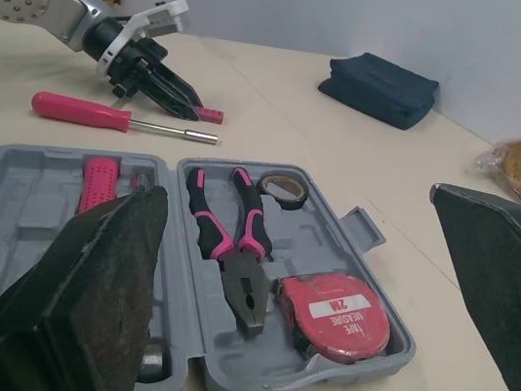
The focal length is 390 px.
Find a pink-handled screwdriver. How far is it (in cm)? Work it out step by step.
Pixel: (51, 105)
Endpoints: (31, 101), (217, 142)
Size in the image = √((217 − 31)² + (142 − 101)²) = 190 px
Physical size ≈ 17.2 cm
Distance from the camera = focal length × physical size ÷ size in the image = 390 × 17.2 ÷ 190 = 35.3 cm
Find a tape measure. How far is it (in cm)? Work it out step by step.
Pixel: (337, 317)
Endpoints: (290, 323), (386, 313)
Size in the image = √((386 − 290)² + (323 − 313)²) = 97 px
Physical size ≈ 5.8 cm
Distance from the camera = focal length × physical size ÷ size in the image = 390 × 5.8 ÷ 97 = 23.3 cm
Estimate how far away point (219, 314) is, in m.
0.20
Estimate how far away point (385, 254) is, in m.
0.31
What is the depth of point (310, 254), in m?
0.27
